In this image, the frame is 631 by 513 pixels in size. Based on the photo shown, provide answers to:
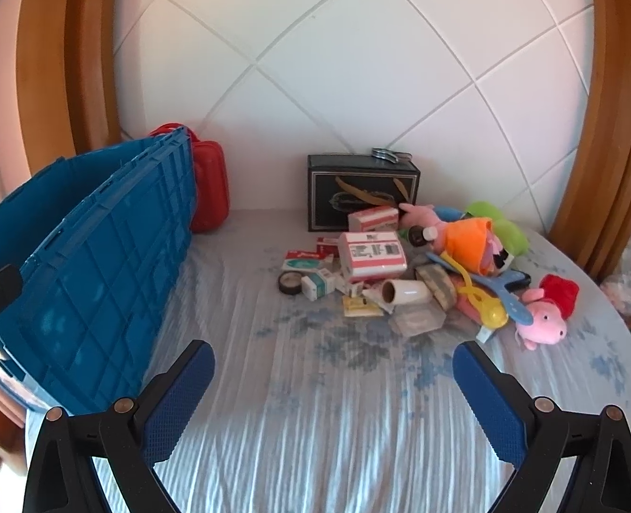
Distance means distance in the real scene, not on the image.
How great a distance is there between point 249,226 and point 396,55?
604mm

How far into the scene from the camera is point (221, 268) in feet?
2.08

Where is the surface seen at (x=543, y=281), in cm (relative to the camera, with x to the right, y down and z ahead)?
(49.1, 5.5, 48.4)

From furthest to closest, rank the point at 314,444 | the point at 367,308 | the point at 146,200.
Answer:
the point at 367,308 > the point at 146,200 > the point at 314,444

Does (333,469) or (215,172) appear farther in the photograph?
(215,172)

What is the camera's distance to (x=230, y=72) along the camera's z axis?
0.63 metres

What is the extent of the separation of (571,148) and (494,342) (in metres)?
0.81

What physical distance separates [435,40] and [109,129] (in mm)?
909

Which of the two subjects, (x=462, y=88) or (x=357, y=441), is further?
(x=462, y=88)

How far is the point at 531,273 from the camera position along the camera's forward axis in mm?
604

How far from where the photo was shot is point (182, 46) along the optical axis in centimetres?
56.9

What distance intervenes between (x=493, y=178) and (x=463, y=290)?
504mm

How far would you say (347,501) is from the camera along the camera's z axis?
0.858 ft

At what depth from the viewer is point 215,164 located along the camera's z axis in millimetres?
659

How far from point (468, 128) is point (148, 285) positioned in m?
0.85

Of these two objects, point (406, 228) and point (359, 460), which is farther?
point (406, 228)

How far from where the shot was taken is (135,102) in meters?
0.65

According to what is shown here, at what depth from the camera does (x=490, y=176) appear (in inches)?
30.15

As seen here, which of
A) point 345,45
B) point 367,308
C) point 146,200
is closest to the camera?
point 146,200

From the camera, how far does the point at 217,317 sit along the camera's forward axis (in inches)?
20.29

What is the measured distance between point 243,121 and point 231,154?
0.10 m

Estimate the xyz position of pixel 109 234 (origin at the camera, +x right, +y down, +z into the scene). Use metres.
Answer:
(-0.239, -0.025, 0.275)

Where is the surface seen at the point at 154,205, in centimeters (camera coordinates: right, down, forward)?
(-25.1, -7.8, 39.8)
